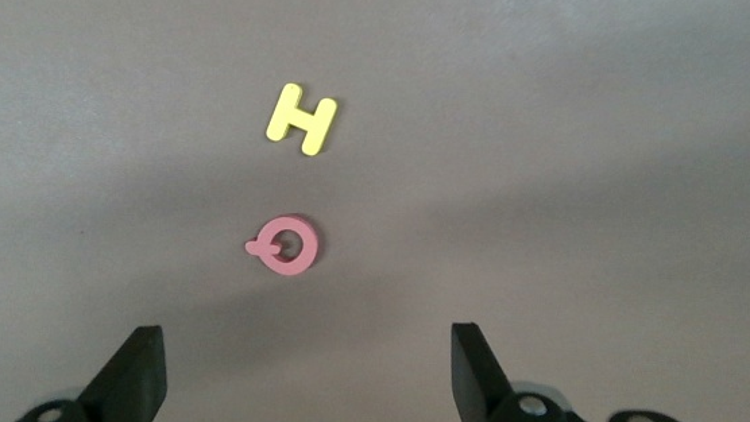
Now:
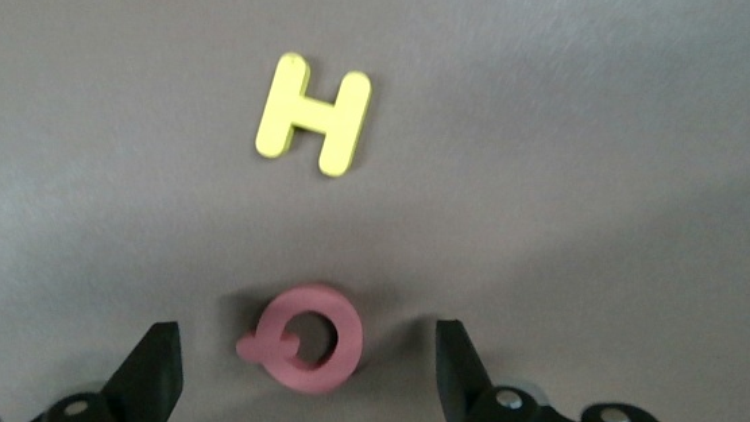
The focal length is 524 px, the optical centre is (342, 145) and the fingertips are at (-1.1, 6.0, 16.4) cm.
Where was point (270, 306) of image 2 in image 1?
[266, 225]
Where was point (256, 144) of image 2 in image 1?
[267, 133]
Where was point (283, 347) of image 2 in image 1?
[272, 248]
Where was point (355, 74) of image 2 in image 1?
[327, 98]
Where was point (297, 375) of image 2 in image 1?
[279, 264]
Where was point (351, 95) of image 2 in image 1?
[324, 110]
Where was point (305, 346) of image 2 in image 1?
[285, 248]
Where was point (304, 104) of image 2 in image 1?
[296, 112]
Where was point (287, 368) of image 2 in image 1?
[274, 260]
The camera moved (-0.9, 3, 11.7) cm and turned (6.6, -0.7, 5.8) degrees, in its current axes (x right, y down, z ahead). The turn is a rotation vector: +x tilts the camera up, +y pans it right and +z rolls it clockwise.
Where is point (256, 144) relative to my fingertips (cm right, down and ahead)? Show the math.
In image 1: (267, 133)
Lens distortion: small
Corrected for the turn = (267, 133) rotated by (-6.6, 0.7, -5.8) degrees = (275, 201)
Shift in y = 201 - 144 = 57 px
Pixels from centre = 201 - 145 = 56 px
Depth = (focal length · move down - pixels from centre · move ahead) / shift = (524 · 3 - 56 · 11.7) / 57 = (1572 - 655.2) / 57 = 916.8 / 57 = 16.1 cm
Right of the camera = (x - centre x) · depth / focal length = (256 - 342) · 16.1 / 524 = -2.6 cm
Down from the camera = (y - centre y) · depth / focal length = (144 - 145) · 16.1 / 524 = 0.0 cm
Offset = (right, down, depth) - fingertips = (-2.6, 0.0, 16.1) - (-1.1, 6.0, 16.4) = (-1.5, -6.0, -0.3) cm
Between the fingers? no
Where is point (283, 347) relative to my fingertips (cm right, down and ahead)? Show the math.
In image 1: (272, 248)
Lens distortion: small
Corrected for the turn = (272, 248) rotated by (-6.6, 0.7, -5.8) degrees = (291, 319)
Shift in y = 319 - 347 = -28 px
Pixels from centre = 319 - 145 = 174 px
Depth = (focal length · move down - pixels from centre · move ahead) / shift = (524 · 3 - 174 · 11.7) / (-28) = (1572 - 2035.8) / (-28) = -463.8 / (-28) = 16.6 cm
Right of the camera = (x - centre x) · depth / focal length = (283 - 342) · 16.6 / 524 = -1.9 cm
Down from the camera = (y - centre y) · depth / focal length = (347 - 145) · 16.6 / 524 = 6.4 cm
Offset = (right, down, depth) - fingertips = (-1.9, 6.4, 16.6) - (-1.1, 6.0, 16.4) = (-0.8, 0.4, 0.2) cm
Between the fingers? yes
